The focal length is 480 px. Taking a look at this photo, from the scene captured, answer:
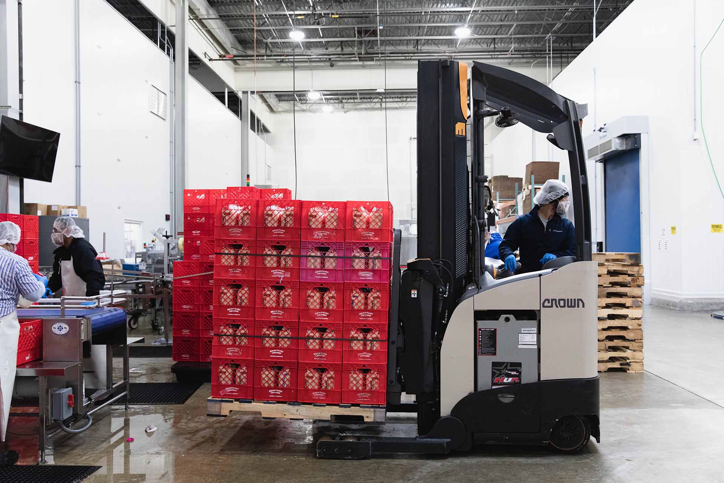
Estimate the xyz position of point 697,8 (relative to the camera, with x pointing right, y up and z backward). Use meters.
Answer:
(7.48, 5.18, -10.62)

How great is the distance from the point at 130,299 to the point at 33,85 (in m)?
5.03

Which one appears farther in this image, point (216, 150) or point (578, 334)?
point (216, 150)

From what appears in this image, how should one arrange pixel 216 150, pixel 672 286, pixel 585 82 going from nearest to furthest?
1. pixel 672 286
2. pixel 585 82
3. pixel 216 150

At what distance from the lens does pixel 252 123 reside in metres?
23.7

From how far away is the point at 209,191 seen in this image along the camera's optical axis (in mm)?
6469

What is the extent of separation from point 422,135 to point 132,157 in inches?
457

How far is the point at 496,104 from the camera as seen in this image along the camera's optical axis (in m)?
3.86

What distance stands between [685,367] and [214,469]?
6.34 metres

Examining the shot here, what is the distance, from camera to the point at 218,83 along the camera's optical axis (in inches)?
801

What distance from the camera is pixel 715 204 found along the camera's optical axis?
11.0 meters

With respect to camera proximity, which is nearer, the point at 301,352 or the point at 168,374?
the point at 301,352

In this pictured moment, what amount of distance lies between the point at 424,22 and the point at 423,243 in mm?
15438

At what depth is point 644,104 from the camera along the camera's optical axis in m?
12.3

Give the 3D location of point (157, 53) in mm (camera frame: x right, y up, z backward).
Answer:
(-6306, 5806, -14695)

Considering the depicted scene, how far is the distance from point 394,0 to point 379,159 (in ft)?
25.7

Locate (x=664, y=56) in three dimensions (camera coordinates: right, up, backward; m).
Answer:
(7.28, 4.44, -11.48)

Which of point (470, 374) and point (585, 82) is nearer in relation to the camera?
point (470, 374)

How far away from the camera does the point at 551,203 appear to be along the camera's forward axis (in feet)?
14.9

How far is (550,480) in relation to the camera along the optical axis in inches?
135

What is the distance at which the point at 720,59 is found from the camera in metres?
10.4

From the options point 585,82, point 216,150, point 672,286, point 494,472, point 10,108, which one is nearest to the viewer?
point 494,472

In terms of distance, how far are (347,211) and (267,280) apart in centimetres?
88
